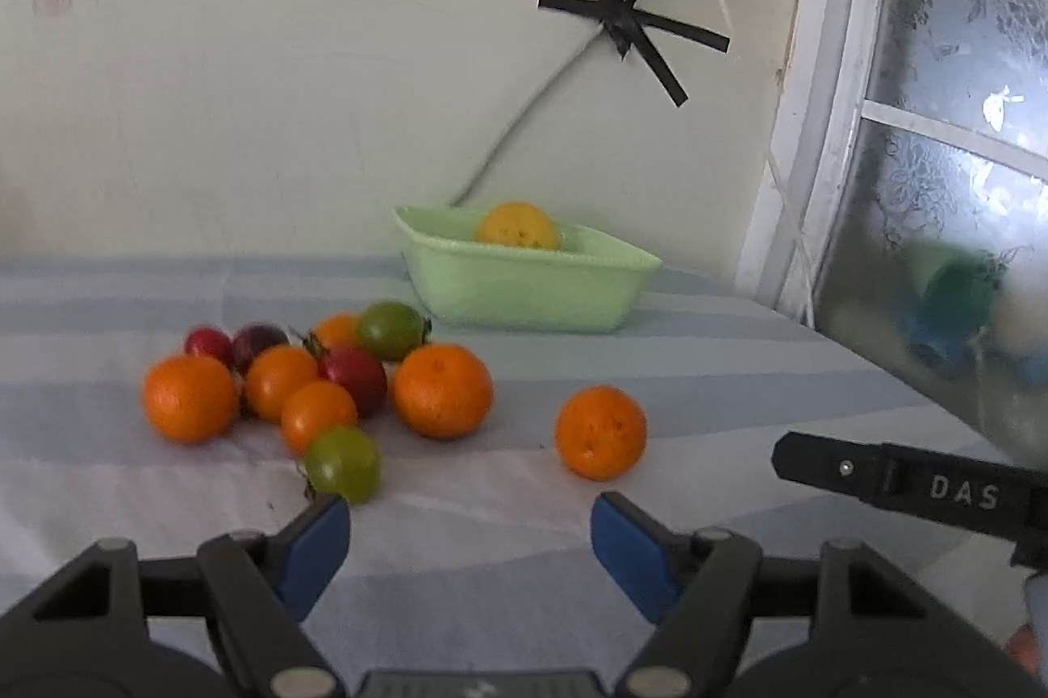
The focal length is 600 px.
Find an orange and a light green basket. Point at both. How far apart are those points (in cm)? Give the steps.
Orange: pixel (440, 388), depth ≈ 23.7 cm
Light green basket: pixel (588, 286), depth ≈ 37.6 cm
Difference in the image plane ≈ 10.2 cm
Depth difference = 37.6 - 23.7 = 13.9 cm
Distance = sqrt(difference in the image plane^2 + depth difference^2) = sqrt(10.2^2 + 13.9^2) = 17.2 cm
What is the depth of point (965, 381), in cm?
48.0
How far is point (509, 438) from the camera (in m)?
0.26
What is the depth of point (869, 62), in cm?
52.6
